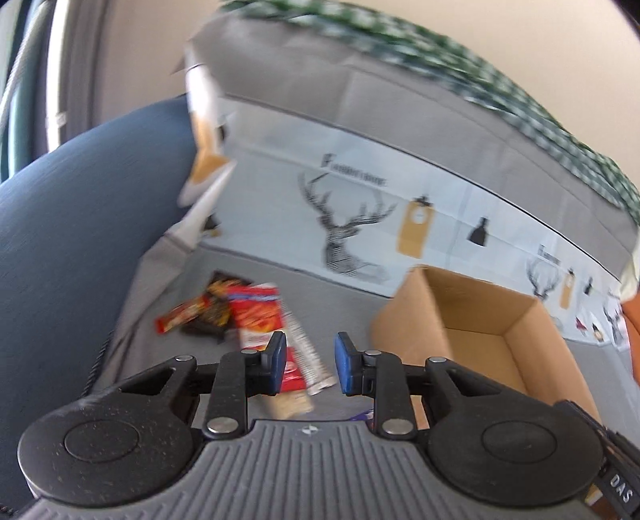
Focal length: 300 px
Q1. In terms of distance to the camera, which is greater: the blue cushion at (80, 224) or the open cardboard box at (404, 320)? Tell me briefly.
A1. Probably the open cardboard box.

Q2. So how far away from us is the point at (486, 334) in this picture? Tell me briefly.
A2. Maybe 452 mm.

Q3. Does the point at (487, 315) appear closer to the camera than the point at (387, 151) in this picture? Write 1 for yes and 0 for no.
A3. 1

